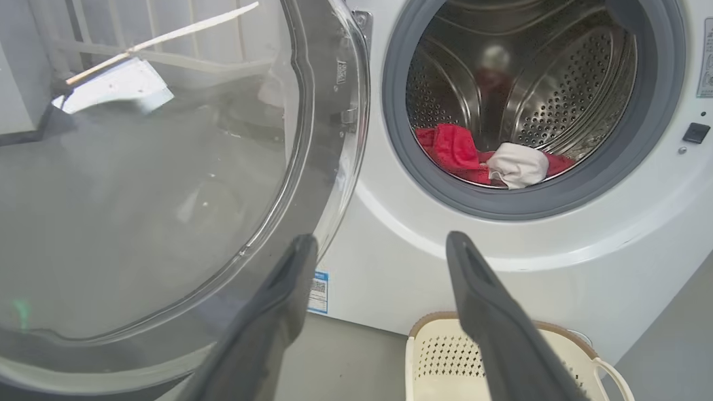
Which one is more distant from the lens: pixel (680, 185) or pixel (569, 68)?
A) pixel (569, 68)
B) pixel (680, 185)
=> A
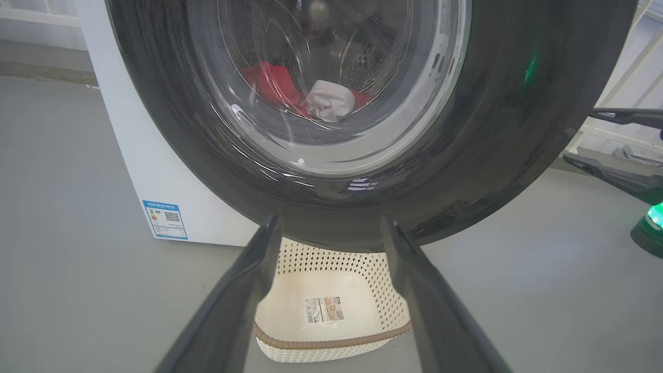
Which one is more distant from the lens: pixel (583, 149) or pixel (365, 297)?
A) pixel (365, 297)
B) pixel (583, 149)
=> B
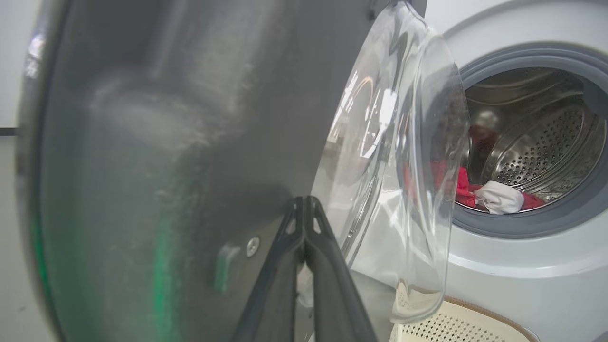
Which one is more distant from the lens: pixel (523, 243) or pixel (488, 100)?
A) pixel (523, 243)
B) pixel (488, 100)
=> B
